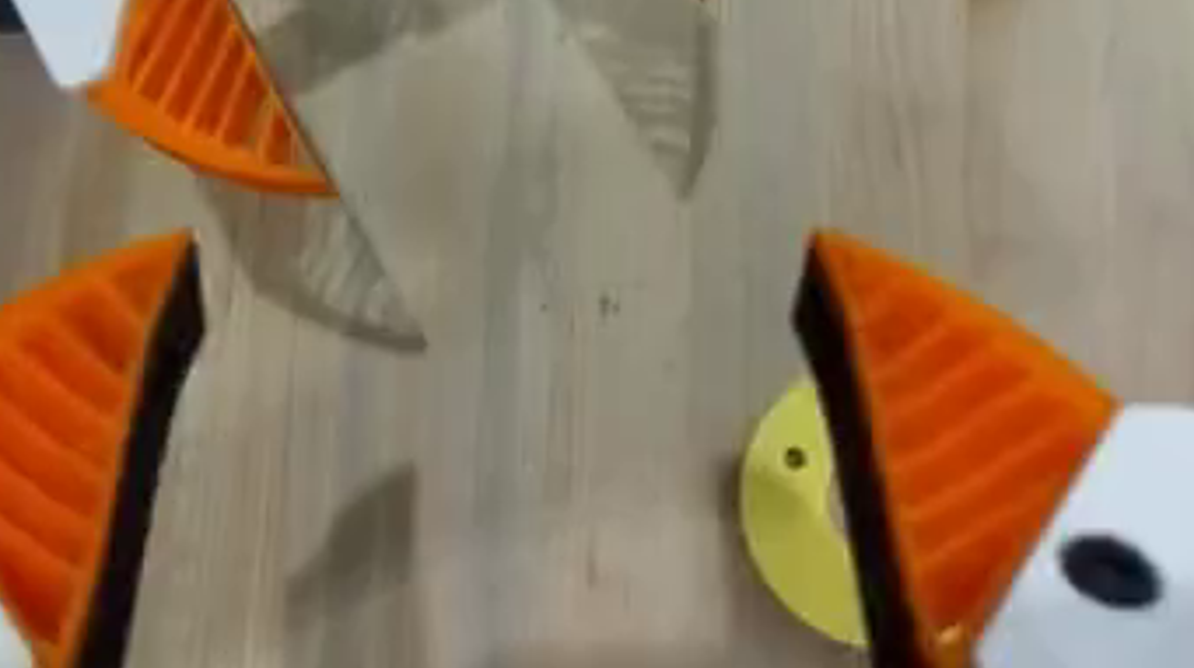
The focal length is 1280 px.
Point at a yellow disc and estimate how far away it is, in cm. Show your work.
Pixel: (796, 543)
Opposite edges: (771, 406), (814, 629)
Size in pixels = sqrt((814 - 771)^2 + (629 - 406)^2) = 227 px
Real size ≈ 6.8 cm
Distance from the camera = focal length * real size / size in pixels = 1280 * 6.8 / 227 = 38.3 cm
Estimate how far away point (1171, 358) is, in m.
0.413
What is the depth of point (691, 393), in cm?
42.1
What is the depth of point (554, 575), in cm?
41.1
